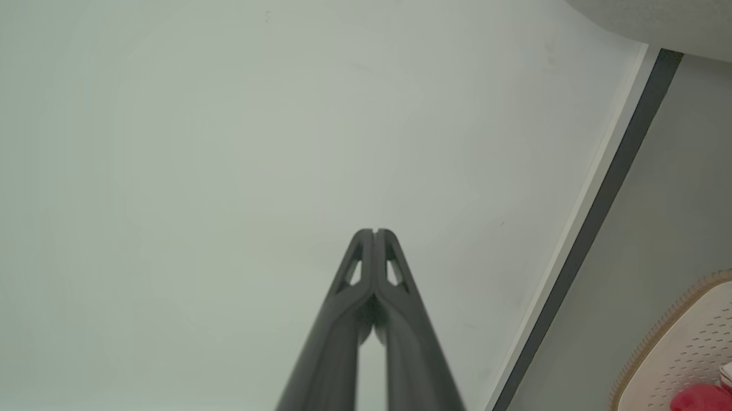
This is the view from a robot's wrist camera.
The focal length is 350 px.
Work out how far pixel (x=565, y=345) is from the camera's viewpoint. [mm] The depth is 744 mm.
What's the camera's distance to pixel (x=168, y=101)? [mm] 524 mm or so.
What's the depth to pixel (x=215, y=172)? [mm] Roughly 583 mm from the viewpoint.
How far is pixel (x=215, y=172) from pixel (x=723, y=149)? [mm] Looks like 747 mm.
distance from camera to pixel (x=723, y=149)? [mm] It's 444 mm away.
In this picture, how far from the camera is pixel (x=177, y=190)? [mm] I'd estimate 596 mm.
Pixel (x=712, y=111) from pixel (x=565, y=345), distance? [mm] My estimate is 529 mm.
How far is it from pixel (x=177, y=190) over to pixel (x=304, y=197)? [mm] About 210 mm.
